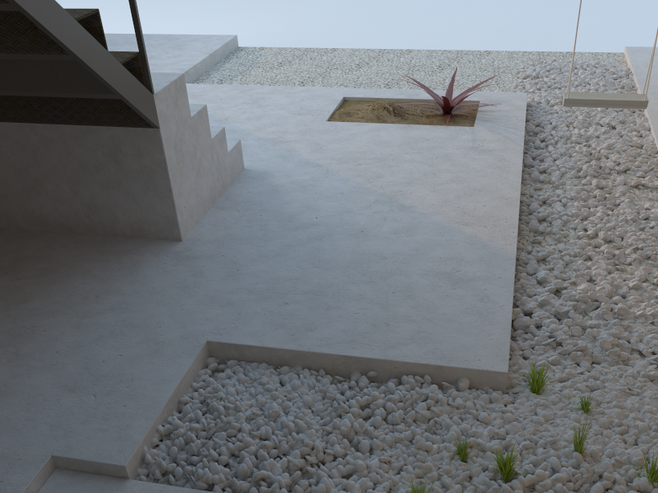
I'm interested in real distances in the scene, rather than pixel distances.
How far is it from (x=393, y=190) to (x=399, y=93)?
5.74 ft

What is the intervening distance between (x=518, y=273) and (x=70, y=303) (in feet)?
6.76

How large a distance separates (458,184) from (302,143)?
1.17 metres

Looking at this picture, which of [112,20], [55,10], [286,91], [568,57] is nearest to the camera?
[55,10]

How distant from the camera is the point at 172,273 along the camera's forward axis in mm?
3344

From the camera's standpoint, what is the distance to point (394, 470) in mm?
2296

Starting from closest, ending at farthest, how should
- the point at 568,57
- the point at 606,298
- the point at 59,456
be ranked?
the point at 59,456, the point at 606,298, the point at 568,57

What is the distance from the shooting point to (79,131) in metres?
3.46

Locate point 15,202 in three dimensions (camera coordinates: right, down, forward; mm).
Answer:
(-1618, -220, 3763)

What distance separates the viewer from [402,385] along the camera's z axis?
2648mm

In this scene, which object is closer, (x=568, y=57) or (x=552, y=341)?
(x=552, y=341)

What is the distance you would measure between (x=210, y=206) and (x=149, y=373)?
56.5 inches

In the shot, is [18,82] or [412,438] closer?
[412,438]

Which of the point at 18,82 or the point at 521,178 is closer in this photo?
the point at 18,82

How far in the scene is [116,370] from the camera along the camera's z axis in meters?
2.71

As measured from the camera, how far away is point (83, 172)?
357cm

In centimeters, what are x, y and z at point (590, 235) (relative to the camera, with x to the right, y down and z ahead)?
(134, -6, 365)

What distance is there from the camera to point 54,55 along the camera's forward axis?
8.96 ft

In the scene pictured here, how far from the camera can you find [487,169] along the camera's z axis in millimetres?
4209

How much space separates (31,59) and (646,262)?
2.89m

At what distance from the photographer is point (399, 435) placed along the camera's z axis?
2.42 m

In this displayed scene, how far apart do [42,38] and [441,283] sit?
1832mm

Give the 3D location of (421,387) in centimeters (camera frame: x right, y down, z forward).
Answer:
(35, 54, 266)
